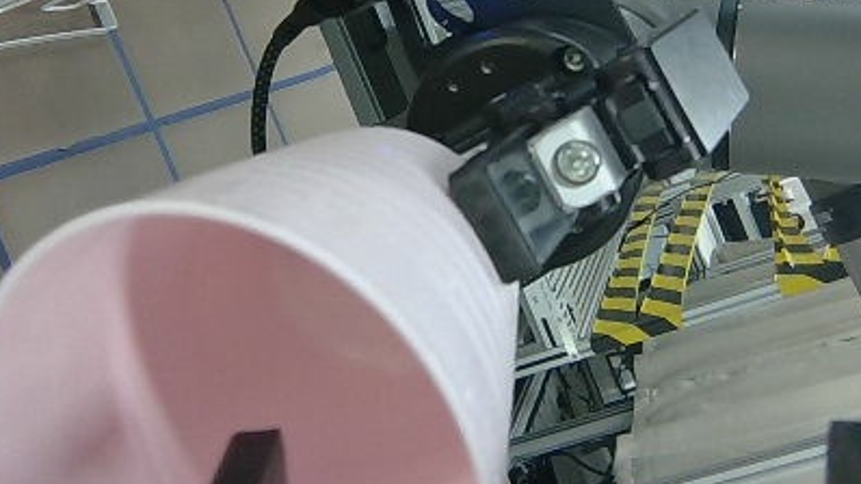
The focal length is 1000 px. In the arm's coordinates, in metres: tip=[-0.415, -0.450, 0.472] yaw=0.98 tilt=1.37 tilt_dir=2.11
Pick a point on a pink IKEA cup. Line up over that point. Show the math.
Pink IKEA cup: pixel (308, 292)
Going straight down, the gripper lands at: (506, 470)
Gap right in the image ≈ -0.007 m
Gap up in the image ≈ 0.052 m
Image right, in the arm's axes = (cos(yaw), sin(yaw)) = (cos(0.98), sin(0.98)) = (0.557, 0.830)
Image up, in the arm's axes = (-sin(yaw), cos(yaw)) = (-0.830, 0.557)
Move = gap right · image right + gap up · image up = -0.007 · (0.557, 0.830) + 0.052 · (-0.830, 0.557) = (-0.047, 0.023) m
New position = tip + move = (-0.415, -0.450) + (-0.047, 0.023) = (-0.462, -0.427) m
Length of the move = √((-0.047)² + 0.023²) = 0.052 m
Lined up before the move (within 0.02 m)? 0.052 ≥ 0.02, so no
